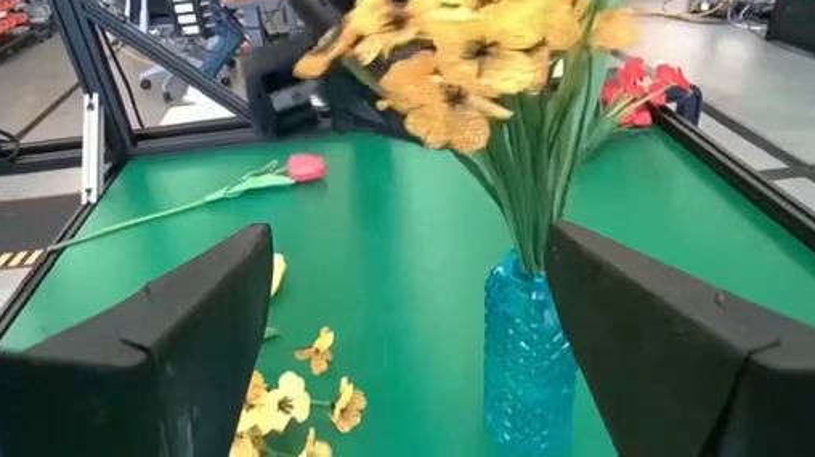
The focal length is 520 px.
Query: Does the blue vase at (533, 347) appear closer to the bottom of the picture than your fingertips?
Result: Yes.
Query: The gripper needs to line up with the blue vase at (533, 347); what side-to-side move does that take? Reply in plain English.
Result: To be in line with the blue vase at (533, 347), the fingertips should slide 3.4 inches right.
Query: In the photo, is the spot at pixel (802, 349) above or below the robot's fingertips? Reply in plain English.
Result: In the photo, the spot at pixel (802, 349) is below the robot's fingertips.
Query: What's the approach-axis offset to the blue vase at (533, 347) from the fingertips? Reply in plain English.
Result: The forward offset of the blue vase at (533, 347) from the gripper's fingertips along the tool axis is 5.2 inches.
